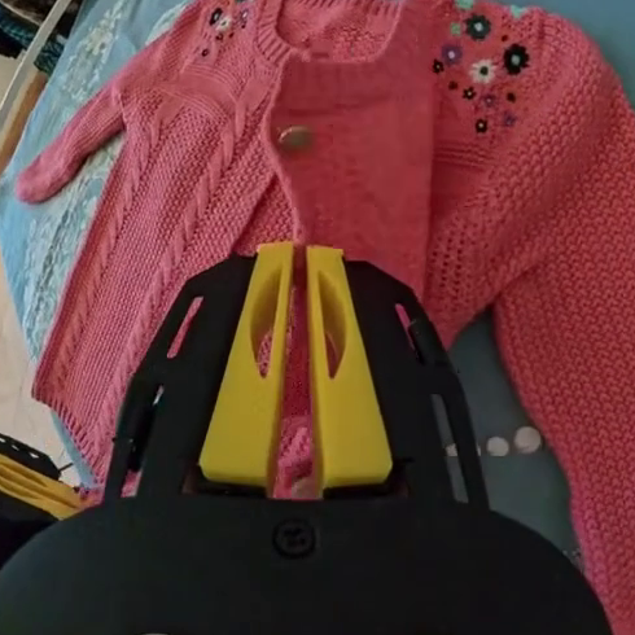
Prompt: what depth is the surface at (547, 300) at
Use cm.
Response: 20.8 centimetres

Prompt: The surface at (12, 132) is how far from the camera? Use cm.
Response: 190.5 centimetres

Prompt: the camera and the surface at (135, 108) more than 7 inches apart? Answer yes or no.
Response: yes

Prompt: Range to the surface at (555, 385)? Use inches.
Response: 8.0 inches

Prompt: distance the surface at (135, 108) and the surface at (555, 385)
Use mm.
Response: 524 millimetres

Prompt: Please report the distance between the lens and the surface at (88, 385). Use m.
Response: 0.428 metres

